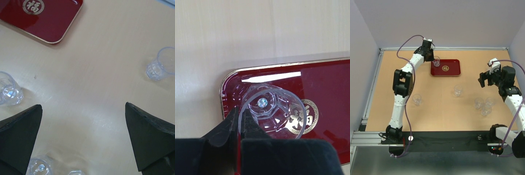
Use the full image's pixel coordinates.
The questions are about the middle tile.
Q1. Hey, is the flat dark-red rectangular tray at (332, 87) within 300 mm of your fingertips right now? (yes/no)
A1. Yes.

